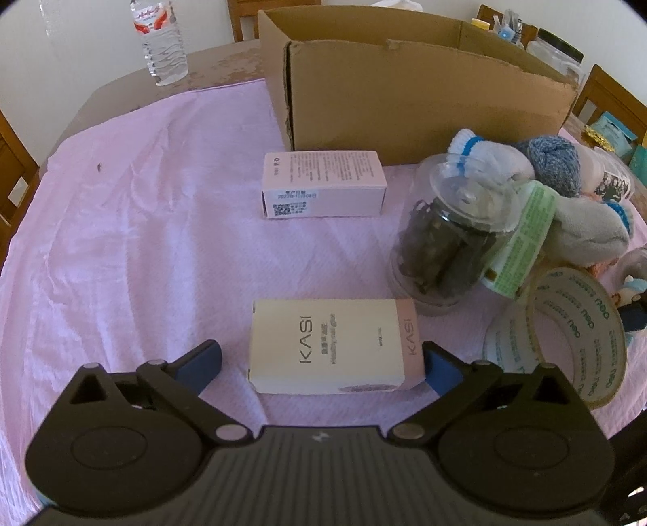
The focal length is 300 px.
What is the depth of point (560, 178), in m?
0.164
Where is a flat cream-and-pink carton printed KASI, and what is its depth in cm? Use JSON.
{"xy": [332, 352], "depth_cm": 12.3}
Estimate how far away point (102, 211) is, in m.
0.200
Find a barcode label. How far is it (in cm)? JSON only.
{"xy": [290, 208], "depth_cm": 18.7}
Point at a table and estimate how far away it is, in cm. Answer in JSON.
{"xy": [121, 227], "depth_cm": 19.0}
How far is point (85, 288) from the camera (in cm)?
16.1
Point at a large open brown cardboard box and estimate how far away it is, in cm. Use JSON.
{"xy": [425, 93], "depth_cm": 17.0}
